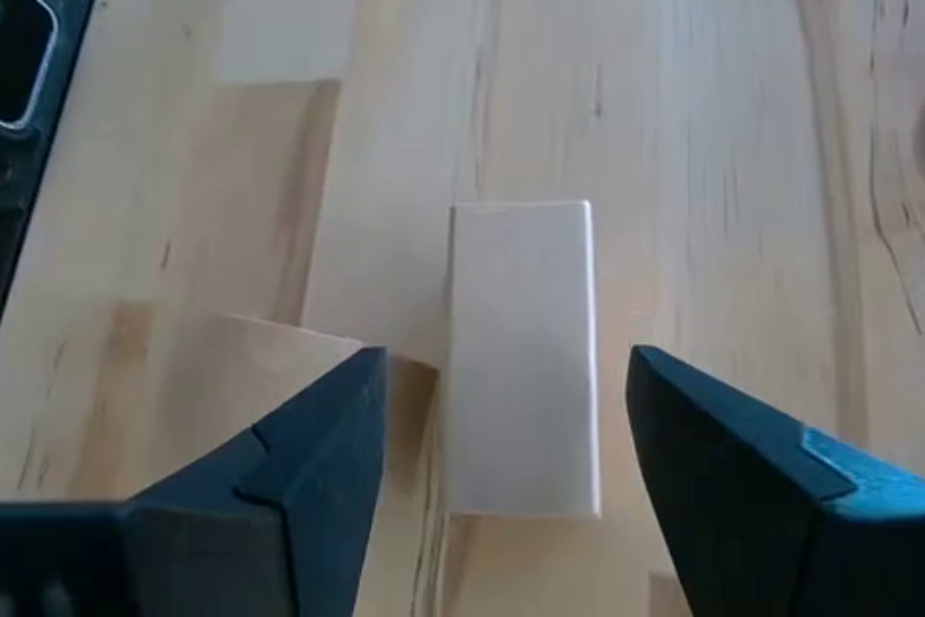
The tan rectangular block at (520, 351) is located 1.5cm from the end effector's fingertips.
